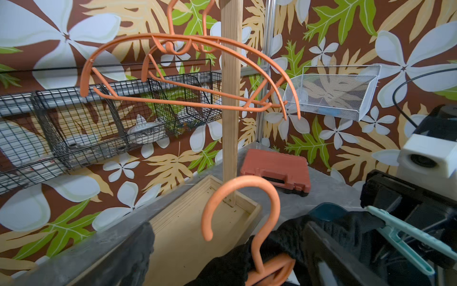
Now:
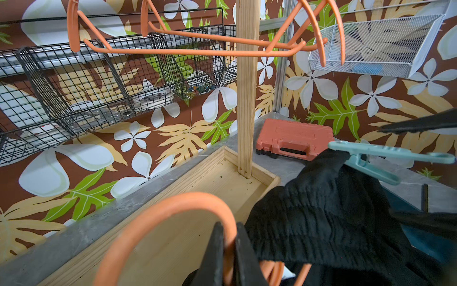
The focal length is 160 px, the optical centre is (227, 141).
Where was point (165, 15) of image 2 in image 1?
[161, 63]
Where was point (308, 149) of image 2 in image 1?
[286, 178]
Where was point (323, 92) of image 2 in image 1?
[297, 127]
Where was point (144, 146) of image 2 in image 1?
[132, 176]
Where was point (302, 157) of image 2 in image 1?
[281, 185]
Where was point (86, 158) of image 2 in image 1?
[72, 189]
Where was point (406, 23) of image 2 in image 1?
[354, 79]
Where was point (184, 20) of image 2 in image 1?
[178, 67]
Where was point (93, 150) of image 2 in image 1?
[80, 181]
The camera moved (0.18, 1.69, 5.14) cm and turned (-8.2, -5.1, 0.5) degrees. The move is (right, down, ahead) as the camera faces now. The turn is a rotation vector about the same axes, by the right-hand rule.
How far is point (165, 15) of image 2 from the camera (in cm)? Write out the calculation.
Same point in image 1: (161, 63)
Lens distortion: small, but non-square pixels can throw off triangulation
Estimated depth ≈ 41.5 cm
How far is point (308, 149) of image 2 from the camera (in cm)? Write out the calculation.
Same point in image 1: (286, 178)
Lens distortion: small
With the camera's turn undone = (286, 178) rotated by (8.2, 5.1, -0.5) degrees = (301, 155)
Parallax in x = 301 - 308 = -7 px, too small to triangulate
Estimated depth ≈ 56.0 cm
